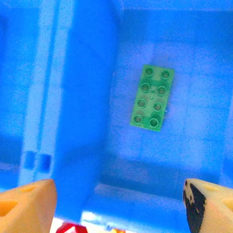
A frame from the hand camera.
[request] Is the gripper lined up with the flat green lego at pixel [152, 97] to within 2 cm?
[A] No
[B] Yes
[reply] [A] No
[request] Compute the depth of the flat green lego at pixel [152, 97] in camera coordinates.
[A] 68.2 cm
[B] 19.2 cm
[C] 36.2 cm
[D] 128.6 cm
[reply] [B] 19.2 cm
